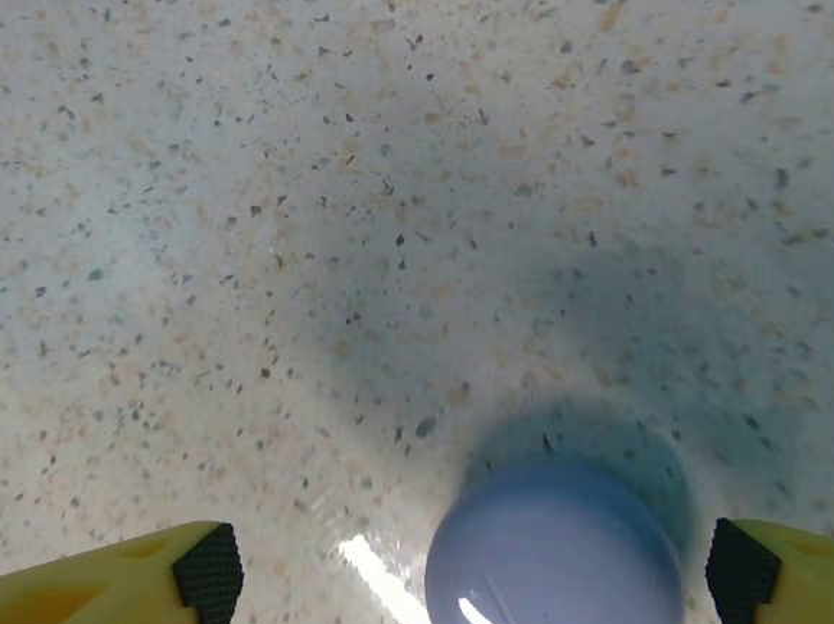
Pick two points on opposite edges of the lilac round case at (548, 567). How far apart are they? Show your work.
Physical size ≈ 4.8 cm
Edges: (426, 567), (680, 567)
Apparent size = 680 − 426 = 254 px
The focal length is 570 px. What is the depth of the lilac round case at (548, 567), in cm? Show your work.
Depth = focal length × physical size / apparent size = 570 × 4.8 / 254 = 10.8 cm
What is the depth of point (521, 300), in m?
0.119
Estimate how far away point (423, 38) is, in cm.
12.0
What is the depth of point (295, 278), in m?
0.131
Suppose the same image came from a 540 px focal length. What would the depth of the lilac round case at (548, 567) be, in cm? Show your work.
Depth = focal length × physical size / apparent size = 540 × 4.8 / 254 = 10.2 cm
